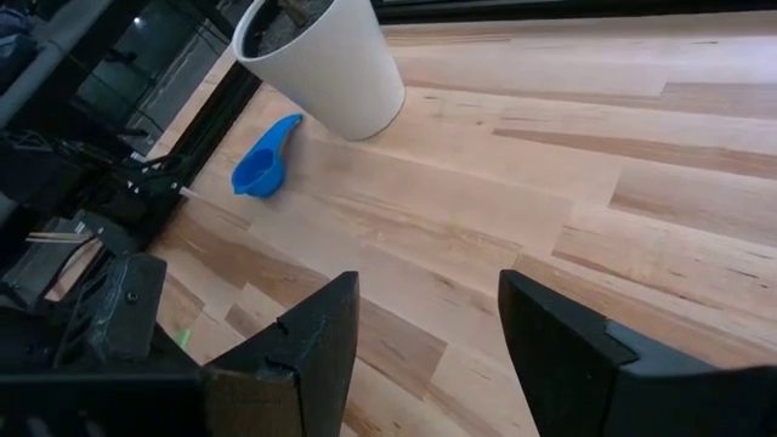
Q1. how far left or right do the fingers have to go to be in line with the white plant pot @ [333, 71]
A1. left: 65 millimeters

Q2. Please estimate how far the white plant pot @ [333, 71] lies ahead of the gripper tips along its pointing axis.
A2. 270 millimeters

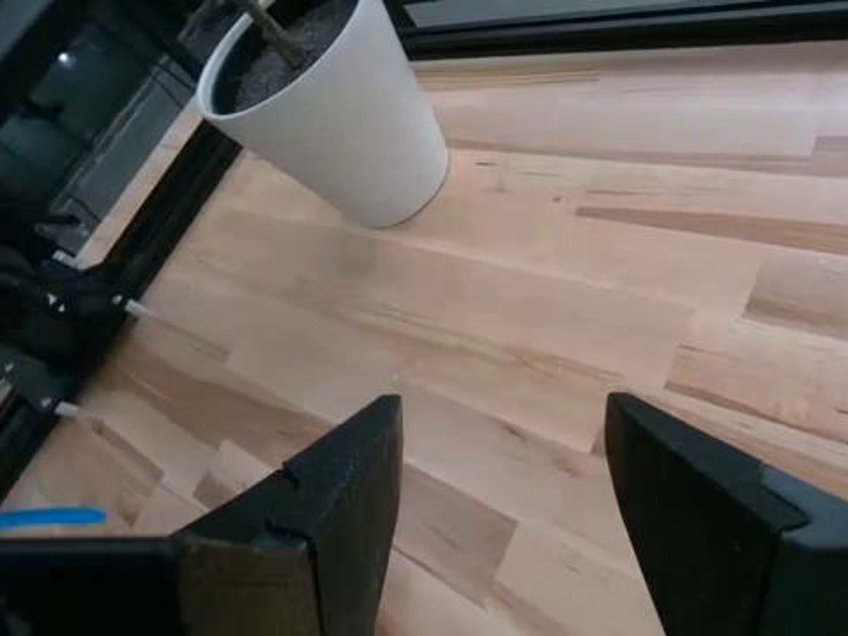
Q3. how far left or right do the fingers have to go to be in line with the white plant pot @ [345, 129]
A3. left: 77 millimeters

Q4. Please estimate how far the white plant pot @ [345, 129] lies ahead of the gripper tips along its pointing axis.
A4. 268 millimeters

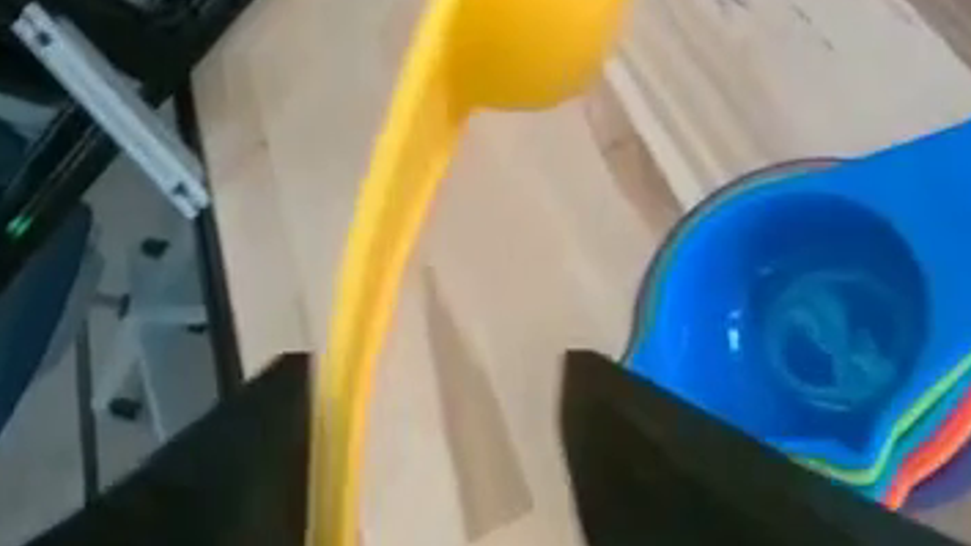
Q5. how far left or right do the fingers have to go to be in line with the small yellow plastic measuring cup @ [522, 17]
A5. right: 12 millimeters

Q6. Please estimate how far the small yellow plastic measuring cup @ [522, 17] lies ahead of the gripper tips along its pointing axis.
A6. 33 millimeters

